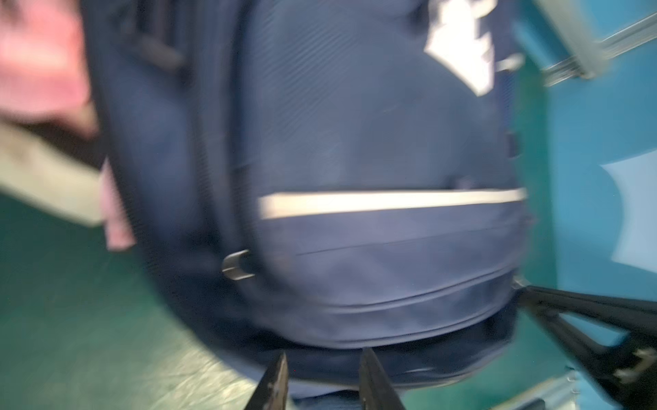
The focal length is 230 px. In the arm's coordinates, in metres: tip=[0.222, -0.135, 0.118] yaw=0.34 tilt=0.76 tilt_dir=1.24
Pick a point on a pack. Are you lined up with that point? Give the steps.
Pack: pixel (320, 188)
Spot straight below the gripper: (322, 339)
Error right in the picture ~ -0.001 m
Error up in the picture ~ 0.061 m
Picture right, in the arm's axes = (cos(yaw), sin(yaw)) = (cos(0.34), sin(0.34)) = (0.943, 0.333)
Picture up, in the arm's axes = (-sin(yaw), cos(yaw)) = (-0.333, 0.943)
Move = error right * picture right + error up * picture up = -0.001 * (0.943, 0.333) + 0.061 * (-0.333, 0.943) = (-0.021, 0.057) m
Goal = tip + move = (0.222, -0.135) + (-0.021, 0.057) = (0.201, -0.078) m
Length of the move = sqrt((-0.021)**2 + 0.057**2) = 0.061 m
Lined up (within 0.02 m)? 0.061 >= 0.02, so no
